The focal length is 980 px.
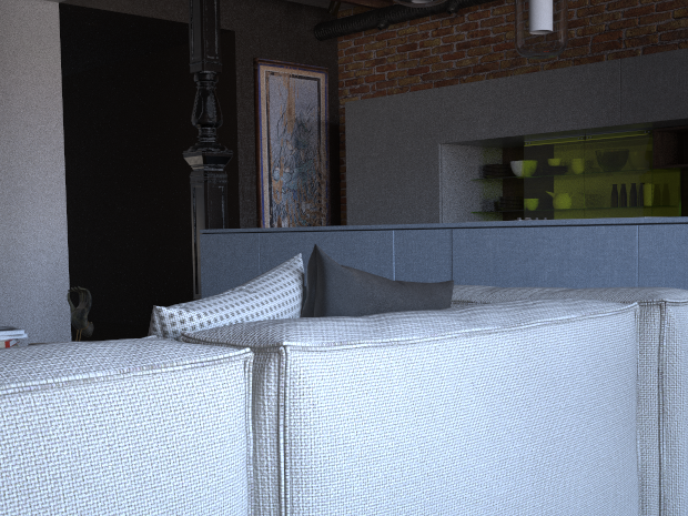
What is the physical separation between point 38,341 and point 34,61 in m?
1.89

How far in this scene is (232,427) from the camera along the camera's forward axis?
53.1 inches

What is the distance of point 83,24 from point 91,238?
263 cm

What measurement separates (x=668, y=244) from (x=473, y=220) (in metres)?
3.98

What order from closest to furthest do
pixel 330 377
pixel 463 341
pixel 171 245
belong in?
pixel 330 377 < pixel 463 341 < pixel 171 245

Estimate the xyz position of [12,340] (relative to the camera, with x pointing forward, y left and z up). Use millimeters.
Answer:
(3283, 1111, -276)

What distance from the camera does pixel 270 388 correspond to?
4.68ft

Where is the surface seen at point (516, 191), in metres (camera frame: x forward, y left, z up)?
(7.28, -1.27, 0.49)

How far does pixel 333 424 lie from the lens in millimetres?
1465

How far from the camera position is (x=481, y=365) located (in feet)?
5.65

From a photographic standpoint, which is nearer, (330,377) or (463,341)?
(330,377)

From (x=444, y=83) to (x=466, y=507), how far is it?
21.0 ft

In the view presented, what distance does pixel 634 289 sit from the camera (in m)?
2.29

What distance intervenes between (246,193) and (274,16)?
4.86ft

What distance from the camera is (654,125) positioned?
5.96 m

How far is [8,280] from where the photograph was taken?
6.54 meters

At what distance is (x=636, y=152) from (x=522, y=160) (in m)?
1.19

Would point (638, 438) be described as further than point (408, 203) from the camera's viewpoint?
No

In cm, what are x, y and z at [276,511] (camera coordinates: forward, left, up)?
(143, 10, -37)

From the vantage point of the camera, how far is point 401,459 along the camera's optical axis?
1.54 meters

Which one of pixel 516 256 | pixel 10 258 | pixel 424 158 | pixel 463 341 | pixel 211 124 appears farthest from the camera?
pixel 424 158

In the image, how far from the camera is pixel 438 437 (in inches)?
63.3

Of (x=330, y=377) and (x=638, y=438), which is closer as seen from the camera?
(x=330, y=377)
